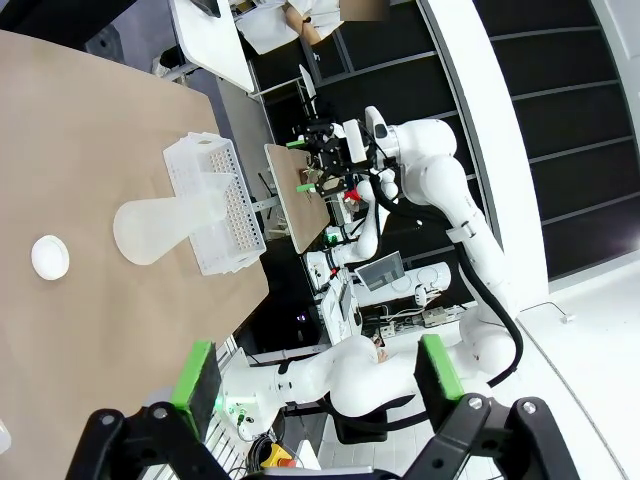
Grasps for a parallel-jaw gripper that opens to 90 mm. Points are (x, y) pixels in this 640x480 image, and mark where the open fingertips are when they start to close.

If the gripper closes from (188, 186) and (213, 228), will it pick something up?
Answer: Yes

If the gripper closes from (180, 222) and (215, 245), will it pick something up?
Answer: No

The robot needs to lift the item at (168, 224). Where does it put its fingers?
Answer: [[192, 186], [208, 233]]

